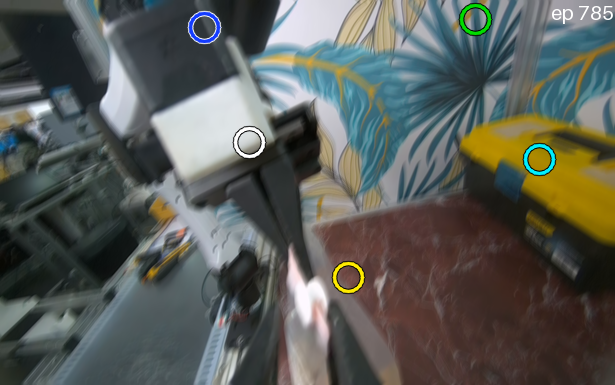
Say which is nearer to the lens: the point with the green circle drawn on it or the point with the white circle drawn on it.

The point with the white circle drawn on it is in front.

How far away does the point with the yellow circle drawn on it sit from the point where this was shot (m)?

Depth: 0.514 metres.

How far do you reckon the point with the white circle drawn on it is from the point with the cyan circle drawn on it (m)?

Around 0.560 metres, point to point.

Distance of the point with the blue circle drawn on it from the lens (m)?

That's 0.062 metres.

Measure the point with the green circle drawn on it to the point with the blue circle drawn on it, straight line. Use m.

Roughly 0.708 metres in a straight line.

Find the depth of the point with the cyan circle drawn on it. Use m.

Maybe 0.397 metres.

